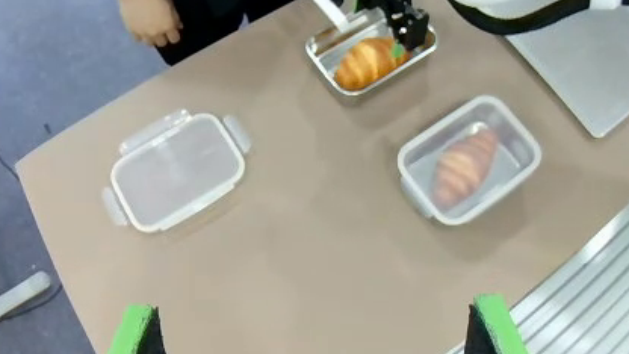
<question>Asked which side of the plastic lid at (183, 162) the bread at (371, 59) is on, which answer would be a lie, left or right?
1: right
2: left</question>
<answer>2</answer>
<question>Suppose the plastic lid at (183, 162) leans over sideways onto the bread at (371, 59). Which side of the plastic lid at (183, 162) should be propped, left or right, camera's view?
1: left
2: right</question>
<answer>2</answer>
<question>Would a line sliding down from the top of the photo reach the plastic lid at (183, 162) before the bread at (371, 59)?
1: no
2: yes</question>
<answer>1</answer>
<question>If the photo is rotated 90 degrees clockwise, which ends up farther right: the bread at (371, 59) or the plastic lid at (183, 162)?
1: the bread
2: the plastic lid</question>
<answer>1</answer>
